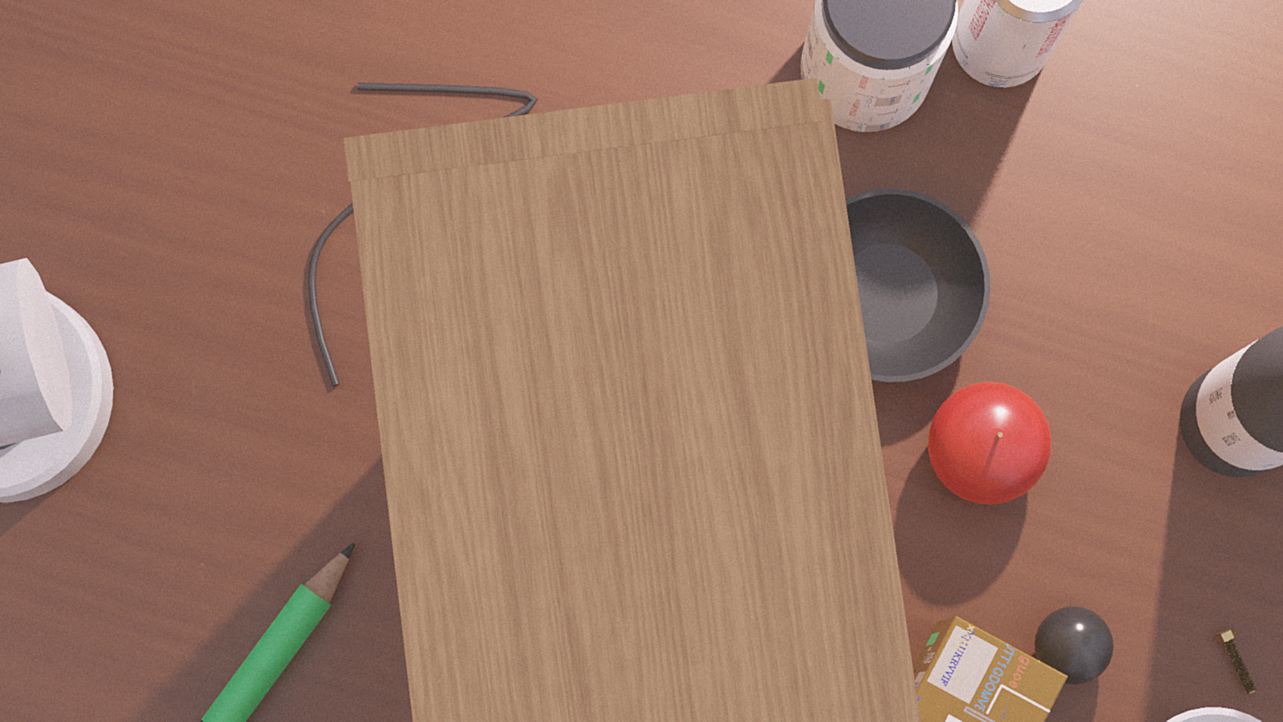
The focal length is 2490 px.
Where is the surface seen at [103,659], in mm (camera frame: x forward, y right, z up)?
(1290, -279, -154)

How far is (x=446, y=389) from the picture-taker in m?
0.78

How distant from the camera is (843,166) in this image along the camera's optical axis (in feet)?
4.35

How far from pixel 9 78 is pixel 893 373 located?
49.6 centimetres

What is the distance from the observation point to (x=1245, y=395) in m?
1.17

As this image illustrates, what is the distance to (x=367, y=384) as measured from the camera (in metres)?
1.31

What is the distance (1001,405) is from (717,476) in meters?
0.51

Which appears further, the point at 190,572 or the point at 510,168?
the point at 190,572

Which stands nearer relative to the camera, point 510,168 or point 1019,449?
point 510,168

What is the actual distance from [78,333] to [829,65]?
407 mm

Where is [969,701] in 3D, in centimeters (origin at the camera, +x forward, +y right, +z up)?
(120.7, 15.9, -16.5)

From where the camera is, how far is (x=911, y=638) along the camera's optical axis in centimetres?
129.1

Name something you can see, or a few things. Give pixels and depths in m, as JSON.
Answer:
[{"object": "bolt", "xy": [1235, 658], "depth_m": 1.283}, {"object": "bowl", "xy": [915, 282], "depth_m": 1.313}]

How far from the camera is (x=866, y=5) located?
119.9 centimetres

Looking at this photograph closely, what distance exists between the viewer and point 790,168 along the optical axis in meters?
0.79

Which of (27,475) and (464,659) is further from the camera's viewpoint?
(27,475)

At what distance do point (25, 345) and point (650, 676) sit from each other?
50.2cm

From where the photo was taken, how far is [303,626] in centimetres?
127.5
